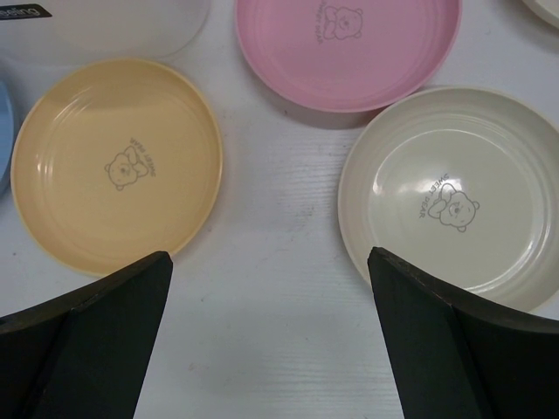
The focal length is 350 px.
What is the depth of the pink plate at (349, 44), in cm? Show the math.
Actual size ≈ 17.7 cm
Edge pixels: (244, 56), (446, 56)
Size in pixels = 446 − 244 = 202 px
Distance from the camera = focal length × actual size ÷ size in pixels = 350 × 17.7 ÷ 202 = 30.7 cm
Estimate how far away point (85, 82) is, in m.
0.322
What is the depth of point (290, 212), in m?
0.313
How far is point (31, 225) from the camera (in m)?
0.310
